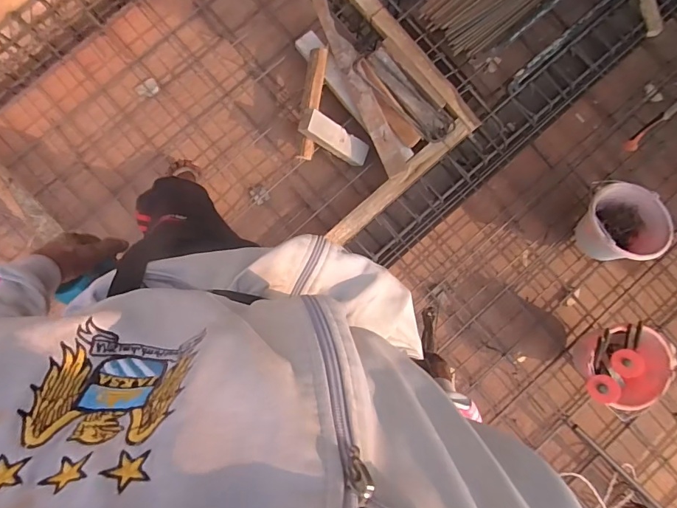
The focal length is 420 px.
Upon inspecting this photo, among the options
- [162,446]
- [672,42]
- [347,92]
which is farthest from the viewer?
[672,42]

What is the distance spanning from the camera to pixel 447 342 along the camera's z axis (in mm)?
1466

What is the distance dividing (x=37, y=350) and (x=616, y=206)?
1.592 meters

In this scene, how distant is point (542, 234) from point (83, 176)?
5.276 ft

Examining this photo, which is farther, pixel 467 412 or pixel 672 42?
pixel 672 42

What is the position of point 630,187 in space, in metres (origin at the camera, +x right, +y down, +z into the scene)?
(0.920, -0.211, 1.330)

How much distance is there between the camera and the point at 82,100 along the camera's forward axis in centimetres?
142.7

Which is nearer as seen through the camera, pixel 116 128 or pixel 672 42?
pixel 116 128

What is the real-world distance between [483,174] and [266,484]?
57.56 inches

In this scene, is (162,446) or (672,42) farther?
(672,42)

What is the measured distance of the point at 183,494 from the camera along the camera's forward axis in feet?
0.450

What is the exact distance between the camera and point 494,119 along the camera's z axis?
4.756 feet

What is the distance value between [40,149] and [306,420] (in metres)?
1.648

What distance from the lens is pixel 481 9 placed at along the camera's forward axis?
4.736 ft

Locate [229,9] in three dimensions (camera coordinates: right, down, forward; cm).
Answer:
(-37.6, -84.3, 145.0)

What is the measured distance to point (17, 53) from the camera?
1490 millimetres

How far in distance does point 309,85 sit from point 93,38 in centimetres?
80.2

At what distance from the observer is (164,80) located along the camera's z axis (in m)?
1.458

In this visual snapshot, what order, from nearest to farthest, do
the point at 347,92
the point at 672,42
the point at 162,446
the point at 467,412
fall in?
the point at 162,446 → the point at 467,412 → the point at 347,92 → the point at 672,42

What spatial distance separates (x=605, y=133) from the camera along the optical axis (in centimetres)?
150.5

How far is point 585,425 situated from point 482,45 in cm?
135.1

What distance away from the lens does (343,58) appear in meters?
1.311

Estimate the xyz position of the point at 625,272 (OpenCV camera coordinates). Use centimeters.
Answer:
(104.6, 6.8, 153.6)
